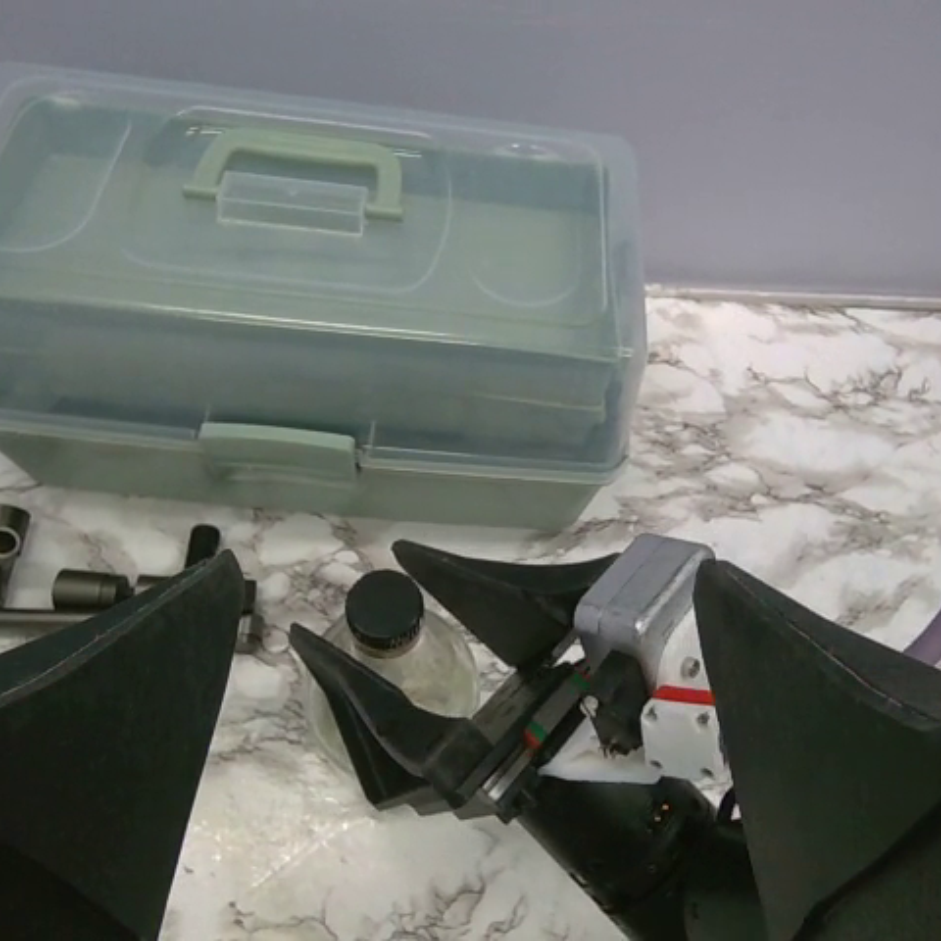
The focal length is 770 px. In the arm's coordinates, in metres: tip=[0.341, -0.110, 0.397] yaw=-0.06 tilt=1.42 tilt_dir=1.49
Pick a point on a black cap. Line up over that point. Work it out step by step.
Black cap: at (385, 608)
Where the gripper would land: (439, 724)
Gap right in the image ≈ -0.021 m
Gap up in the image ≈ 0.043 m
Image right, in the arm's axes = (cos(yaw), sin(yaw)) = (cos(-0.06), sin(-0.06)) = (0.998, -0.060)
Image up, in the arm's axes = (-sin(yaw), cos(yaw)) = (0.060, 0.998)
Move = gap right * image right + gap up * image up = -0.021 * (0.998, -0.060) + 0.043 * (0.060, 0.998) = (-0.018, 0.044) m
Target = tip + move = (0.341, -0.110) + (-0.018, 0.044) = (0.323, -0.066) m
Distance to move = sqrt((-0.018)^2 + 0.044^2) = 0.048 m
Lined up to begin with (within 0.02 m)? 0.048 >= 0.02, so no
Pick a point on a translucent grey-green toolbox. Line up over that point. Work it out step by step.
Translucent grey-green toolbox: at (189, 293)
Where the gripper would land: (439, 724)
Gap right in the image ≈ -0.135 m
Gap up in the image ≈ 0.226 m
Image right, in the arm's axes = (cos(yaw), sin(yaw)) = (cos(-0.06), sin(-0.06)) = (0.998, -0.060)
Image up, in the arm's axes = (-sin(yaw), cos(yaw)) = (0.060, 0.998)
Move = gap right * image right + gap up * image up = -0.135 * (0.998, -0.060) + 0.226 * (0.060, 0.998) = (-0.121, 0.234) m
Target = tip + move = (0.341, -0.110) + (-0.121, 0.234) = (0.220, 0.124) m
Distance to move = sqrt((-0.121)^2 + 0.234^2) = 0.263 m
Lined up to begin with (within 0.02 m)? 0.263 >= 0.02, so no
